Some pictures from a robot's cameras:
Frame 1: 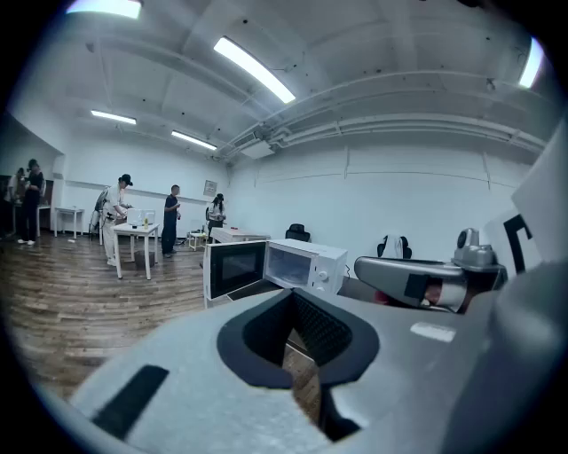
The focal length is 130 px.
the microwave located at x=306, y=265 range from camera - 82 cm
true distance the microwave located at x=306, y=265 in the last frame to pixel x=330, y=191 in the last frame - 190 cm
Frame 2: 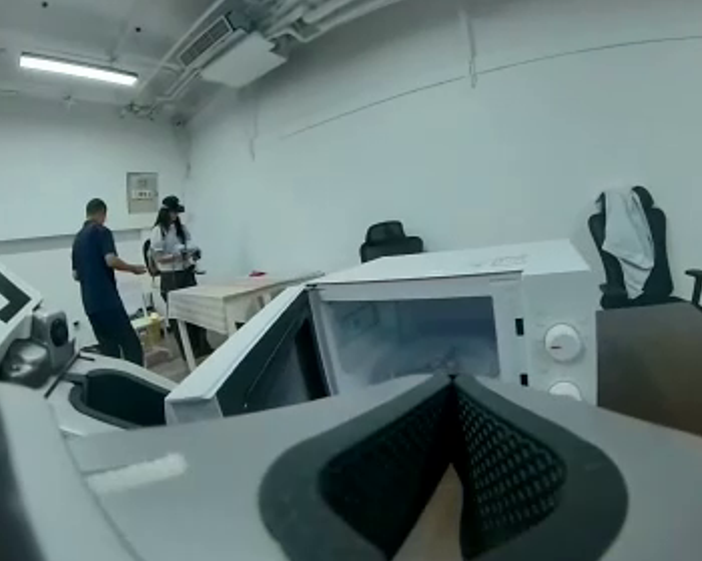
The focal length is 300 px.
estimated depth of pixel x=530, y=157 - 161 cm
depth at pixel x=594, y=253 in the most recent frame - 148 cm
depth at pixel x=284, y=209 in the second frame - 316 cm
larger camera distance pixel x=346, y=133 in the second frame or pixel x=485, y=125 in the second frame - pixel x=346, y=133 in the second frame
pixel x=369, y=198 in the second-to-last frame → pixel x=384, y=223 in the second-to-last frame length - 47 cm
